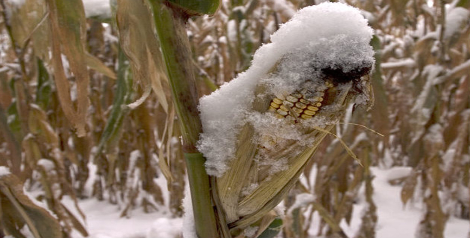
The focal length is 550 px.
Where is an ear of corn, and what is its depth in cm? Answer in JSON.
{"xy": [293, 152], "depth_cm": 53.8}
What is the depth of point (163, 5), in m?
0.50
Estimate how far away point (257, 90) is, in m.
0.53
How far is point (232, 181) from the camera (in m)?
0.55
